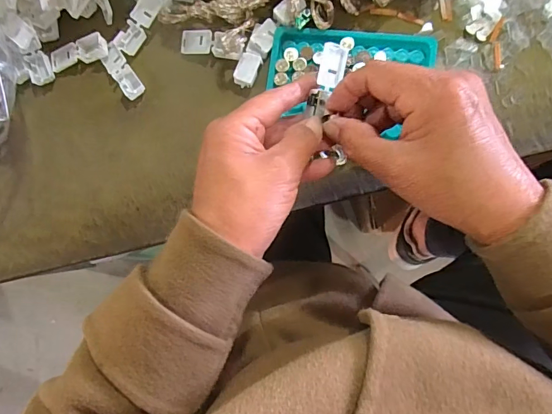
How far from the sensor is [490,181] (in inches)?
8.86

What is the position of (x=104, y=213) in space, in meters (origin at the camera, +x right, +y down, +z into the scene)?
(-0.150, 0.006, 0.341)

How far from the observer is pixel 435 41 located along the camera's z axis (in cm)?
33.4

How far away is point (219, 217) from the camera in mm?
226

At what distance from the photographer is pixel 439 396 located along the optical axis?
206 millimetres

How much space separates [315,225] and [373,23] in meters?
0.277

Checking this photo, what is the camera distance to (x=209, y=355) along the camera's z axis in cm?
23.6

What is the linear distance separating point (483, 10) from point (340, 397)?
315 mm

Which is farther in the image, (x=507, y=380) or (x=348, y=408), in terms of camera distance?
(x=507, y=380)

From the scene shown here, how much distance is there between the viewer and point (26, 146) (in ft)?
1.132

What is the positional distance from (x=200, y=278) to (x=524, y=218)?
17.3 cm

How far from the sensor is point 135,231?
34.0 centimetres

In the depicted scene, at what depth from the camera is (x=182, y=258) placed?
22.3 cm

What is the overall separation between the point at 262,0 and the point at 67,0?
0.165 m

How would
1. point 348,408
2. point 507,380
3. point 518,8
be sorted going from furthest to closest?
point 518,8 → point 507,380 → point 348,408

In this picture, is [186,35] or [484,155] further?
[186,35]

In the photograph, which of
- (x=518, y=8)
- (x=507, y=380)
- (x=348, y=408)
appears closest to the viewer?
(x=348, y=408)

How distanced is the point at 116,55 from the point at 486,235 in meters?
0.317

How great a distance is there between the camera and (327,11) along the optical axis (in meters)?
0.338

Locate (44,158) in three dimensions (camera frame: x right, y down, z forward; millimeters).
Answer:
(-206, -43, 345)

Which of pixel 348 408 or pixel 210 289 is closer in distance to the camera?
pixel 348 408

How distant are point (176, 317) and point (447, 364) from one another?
0.461ft

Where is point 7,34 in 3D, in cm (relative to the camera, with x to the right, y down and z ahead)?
(-22.9, -14.8, 32.7)
